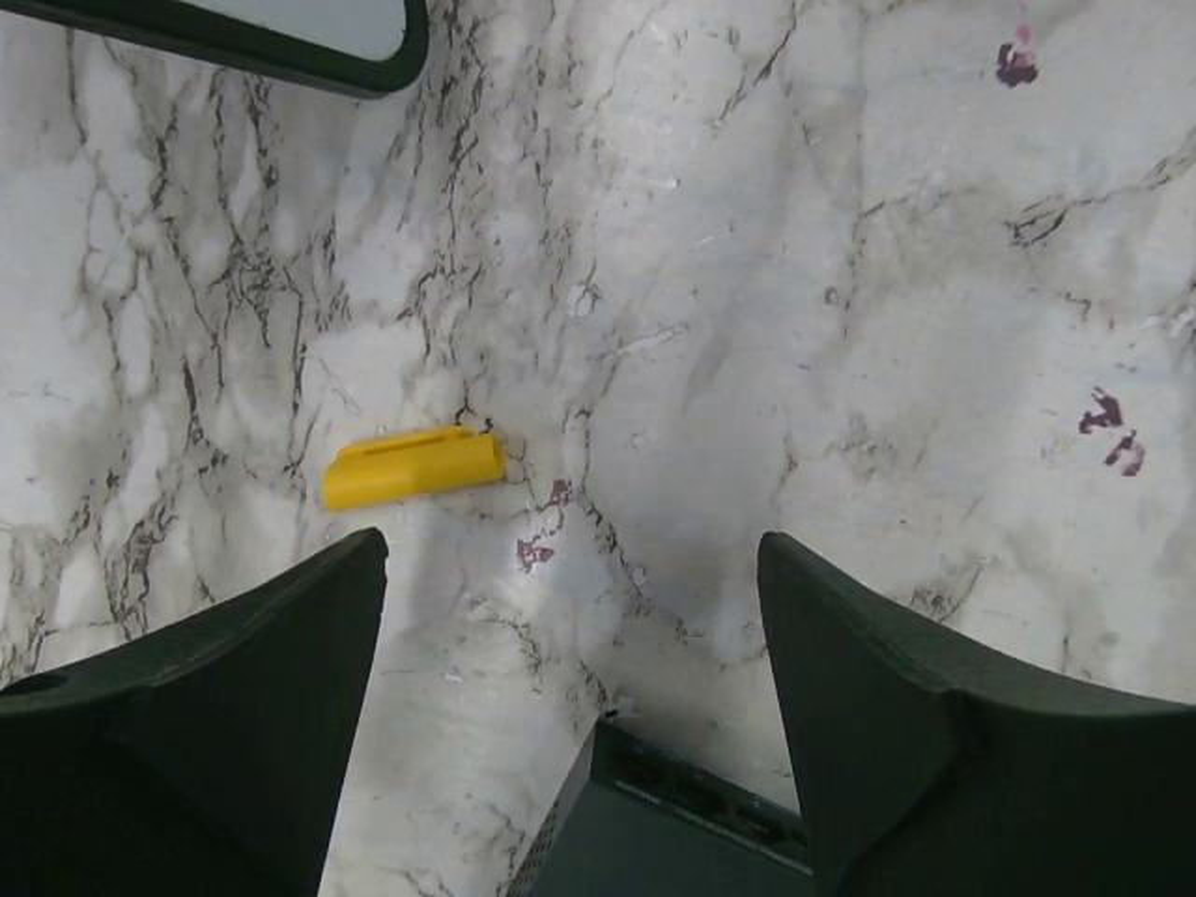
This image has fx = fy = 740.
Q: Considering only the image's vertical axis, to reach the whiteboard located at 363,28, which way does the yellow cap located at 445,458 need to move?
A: Up
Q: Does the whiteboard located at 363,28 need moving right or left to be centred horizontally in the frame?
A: Right
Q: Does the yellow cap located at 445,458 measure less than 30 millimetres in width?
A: Yes
